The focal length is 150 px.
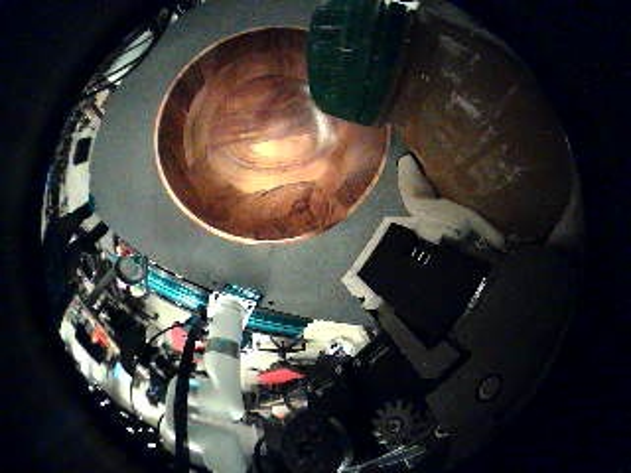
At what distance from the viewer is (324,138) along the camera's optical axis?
191 millimetres

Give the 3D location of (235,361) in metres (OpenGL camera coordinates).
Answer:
(-0.186, -0.303, -0.258)

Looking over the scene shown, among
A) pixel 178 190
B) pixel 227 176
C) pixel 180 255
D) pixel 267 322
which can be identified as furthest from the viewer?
pixel 267 322

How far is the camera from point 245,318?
42.1cm

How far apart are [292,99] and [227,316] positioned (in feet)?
1.67

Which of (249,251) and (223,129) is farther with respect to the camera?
(249,251)

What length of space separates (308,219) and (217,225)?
0.10 meters

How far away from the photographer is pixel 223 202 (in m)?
0.16

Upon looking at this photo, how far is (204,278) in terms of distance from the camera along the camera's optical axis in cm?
26.4

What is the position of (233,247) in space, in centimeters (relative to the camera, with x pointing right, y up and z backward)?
(-14.6, -2.5, -25.3)

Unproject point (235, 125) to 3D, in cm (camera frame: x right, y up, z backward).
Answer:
(-10.9, 14.9, -16.4)

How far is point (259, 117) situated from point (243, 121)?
0.074 ft

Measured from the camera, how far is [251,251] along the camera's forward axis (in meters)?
0.26

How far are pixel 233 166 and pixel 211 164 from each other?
30 mm

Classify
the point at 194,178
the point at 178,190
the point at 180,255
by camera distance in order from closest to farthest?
the point at 178,190 → the point at 194,178 → the point at 180,255

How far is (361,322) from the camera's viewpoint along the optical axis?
1.338 feet

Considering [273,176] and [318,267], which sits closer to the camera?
[273,176]

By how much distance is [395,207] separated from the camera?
0.28 meters

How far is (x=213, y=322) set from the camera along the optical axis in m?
0.34

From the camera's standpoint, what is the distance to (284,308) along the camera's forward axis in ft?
1.08

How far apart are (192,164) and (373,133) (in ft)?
0.73

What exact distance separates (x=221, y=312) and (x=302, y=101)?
1.698ft

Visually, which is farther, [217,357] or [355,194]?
[217,357]
